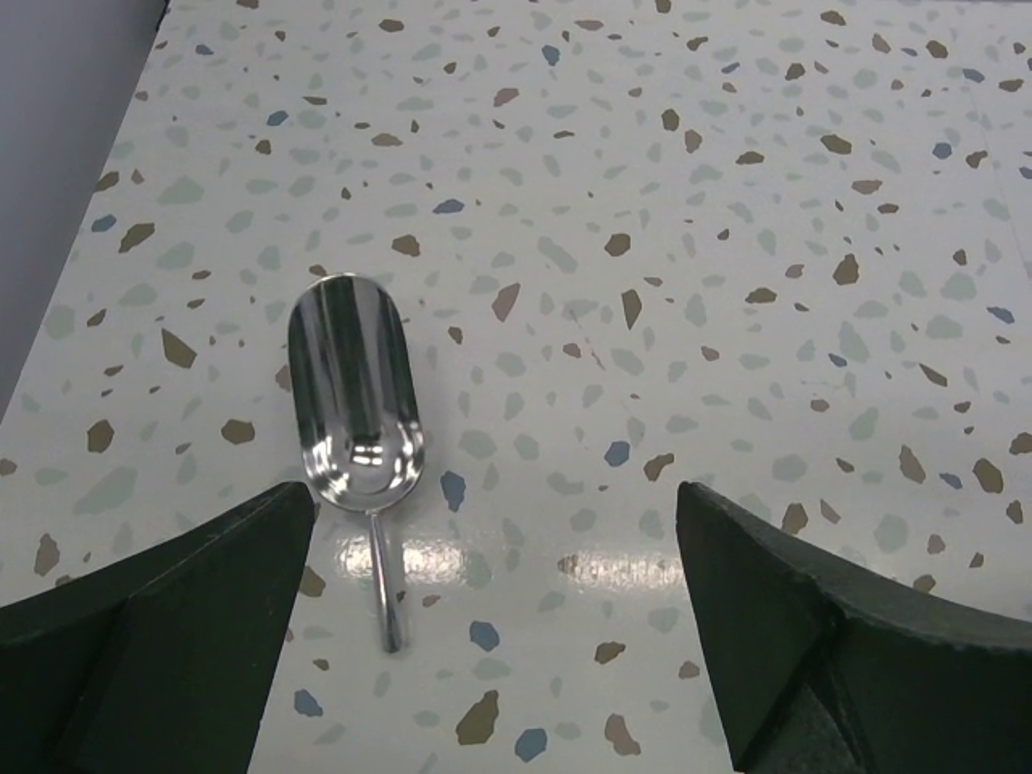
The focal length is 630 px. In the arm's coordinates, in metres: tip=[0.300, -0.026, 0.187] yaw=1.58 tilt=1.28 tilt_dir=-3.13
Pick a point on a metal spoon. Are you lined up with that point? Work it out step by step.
Metal spoon: pixel (360, 428)
Going straight down, the gripper lands at: (514, 593)
Gap right in the picture ~ -0.070 m
Gap up in the picture ~ 0.069 m
Picture right, in the arm's axes = (cos(yaw), sin(yaw)) = (cos(1.58), sin(1.58)) = (-0.009, 1.000)
Picture up, in the arm's axes = (-sin(yaw), cos(yaw)) = (-1.000, -0.009)
Move = gap right * picture right + gap up * picture up = -0.070 * (-0.009, 1.000) + 0.069 * (-1.000, -0.009) = (-0.068, -0.071) m
Goal = tip + move = (0.300, -0.026) + (-0.068, -0.071) = (0.232, -0.097) m
Length of the move = sqrt((-0.068)**2 + (-0.071)**2) = 0.098 m
Lined up (within 0.02 m)? 0.098 >= 0.02, so no
